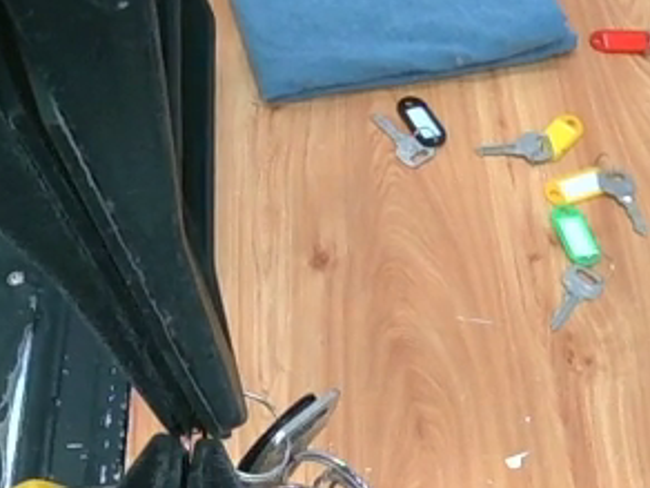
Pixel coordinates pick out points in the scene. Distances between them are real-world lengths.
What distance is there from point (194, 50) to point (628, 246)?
0.50 meters

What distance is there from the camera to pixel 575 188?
0.62 m

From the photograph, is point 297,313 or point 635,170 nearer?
point 297,313

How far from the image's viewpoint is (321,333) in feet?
1.77

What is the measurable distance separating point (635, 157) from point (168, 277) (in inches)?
22.86

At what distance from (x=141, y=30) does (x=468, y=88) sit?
1.924ft

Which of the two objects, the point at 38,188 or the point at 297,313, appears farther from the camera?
the point at 297,313

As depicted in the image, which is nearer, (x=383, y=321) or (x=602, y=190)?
(x=383, y=321)

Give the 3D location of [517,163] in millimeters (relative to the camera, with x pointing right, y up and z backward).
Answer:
(132, 54, -633)

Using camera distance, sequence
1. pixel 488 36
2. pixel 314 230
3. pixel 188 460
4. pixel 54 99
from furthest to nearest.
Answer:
pixel 488 36
pixel 314 230
pixel 188 460
pixel 54 99

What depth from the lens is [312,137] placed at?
0.63 metres

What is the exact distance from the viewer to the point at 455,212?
23.76 inches

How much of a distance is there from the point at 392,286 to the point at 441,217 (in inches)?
2.60

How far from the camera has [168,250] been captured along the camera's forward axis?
121 millimetres

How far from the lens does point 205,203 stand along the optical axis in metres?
0.15

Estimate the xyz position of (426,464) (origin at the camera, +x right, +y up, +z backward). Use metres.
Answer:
(0.058, -0.127, -0.499)

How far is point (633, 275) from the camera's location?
590 mm

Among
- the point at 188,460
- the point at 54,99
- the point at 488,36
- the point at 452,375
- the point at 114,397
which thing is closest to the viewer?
the point at 54,99

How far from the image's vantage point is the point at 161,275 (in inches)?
4.82

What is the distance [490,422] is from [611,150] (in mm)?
238

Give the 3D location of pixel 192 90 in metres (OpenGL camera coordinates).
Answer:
(-0.024, 0.027, -0.156)

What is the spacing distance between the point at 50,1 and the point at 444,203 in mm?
521

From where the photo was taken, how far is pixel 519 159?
2.087ft
